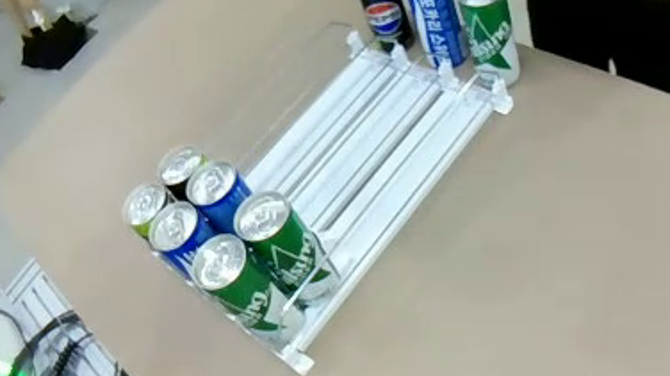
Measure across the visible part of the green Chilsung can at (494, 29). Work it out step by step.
Actual size ≈ 5.1 cm
Endpoints: (467, 35), (512, 26)
Apparent size = √((512 - 467)² + (35 - 26)²) = 46 px
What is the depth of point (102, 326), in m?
0.705
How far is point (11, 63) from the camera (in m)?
3.019
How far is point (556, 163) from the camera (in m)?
0.671
